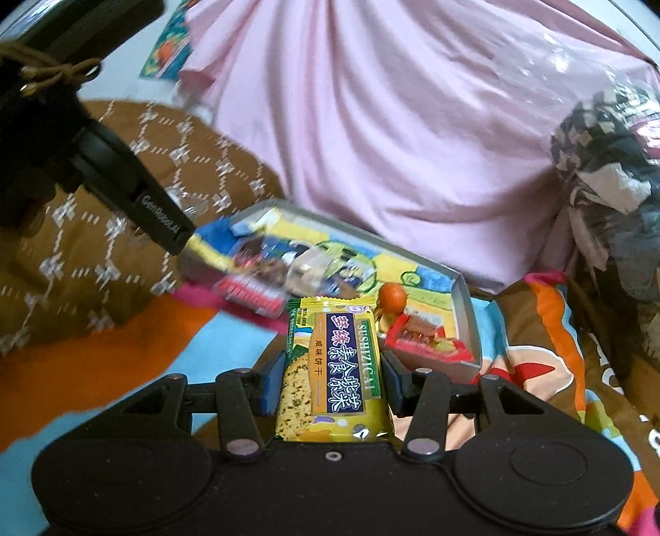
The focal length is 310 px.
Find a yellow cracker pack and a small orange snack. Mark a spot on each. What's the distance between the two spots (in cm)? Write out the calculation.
Yellow cracker pack: at (333, 395), depth ≈ 11.6 cm
Small orange snack: at (392, 298), depth ≈ 34.2 cm
Gap in the image plane ≈ 7.1 cm
Depth gap = 34.2 - 11.6 = 22.6 cm
Straight-line distance = sqrt(gap in the image plane^2 + depth gap^2) = sqrt(7.1^2 + 22.6^2) = 23.7 cm
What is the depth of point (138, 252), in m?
0.313
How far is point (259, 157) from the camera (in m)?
0.543
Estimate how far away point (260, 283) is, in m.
0.295
